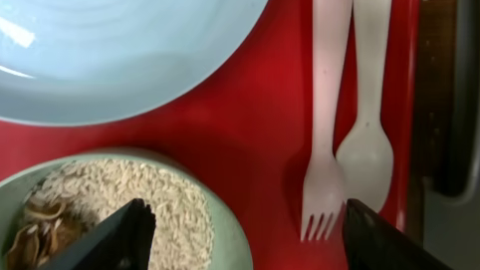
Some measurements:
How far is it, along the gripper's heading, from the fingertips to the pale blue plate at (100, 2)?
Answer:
8 centimeters
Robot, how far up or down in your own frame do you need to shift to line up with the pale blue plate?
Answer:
5 centimeters up
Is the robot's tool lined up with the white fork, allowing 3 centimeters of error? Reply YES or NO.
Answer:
NO
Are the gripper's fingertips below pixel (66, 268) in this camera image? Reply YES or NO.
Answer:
NO
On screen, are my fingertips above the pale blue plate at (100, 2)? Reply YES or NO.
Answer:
NO
